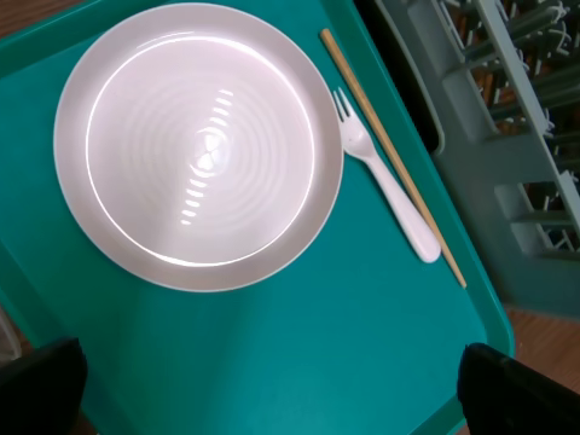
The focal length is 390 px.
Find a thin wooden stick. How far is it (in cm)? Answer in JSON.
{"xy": [326, 36], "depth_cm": 28.9}
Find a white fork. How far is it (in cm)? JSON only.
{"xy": [357, 138], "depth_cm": 29.7}
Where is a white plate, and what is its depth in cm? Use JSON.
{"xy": [197, 146], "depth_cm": 26.8}
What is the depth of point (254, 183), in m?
0.279
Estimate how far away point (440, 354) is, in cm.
33.3
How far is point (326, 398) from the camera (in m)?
0.306
